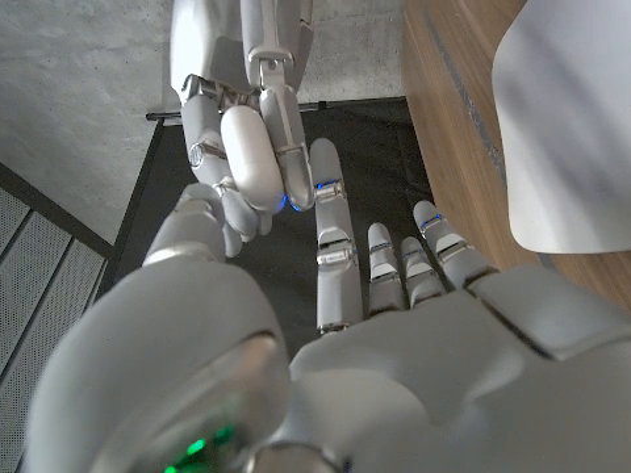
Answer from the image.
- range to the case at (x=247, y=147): 6.1 inches
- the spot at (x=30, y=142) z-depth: 46.6 inches
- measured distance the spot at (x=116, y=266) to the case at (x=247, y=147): 30.1 inches
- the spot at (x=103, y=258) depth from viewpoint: 61.1 inches
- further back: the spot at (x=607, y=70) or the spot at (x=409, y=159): The spot at (x=409, y=159)
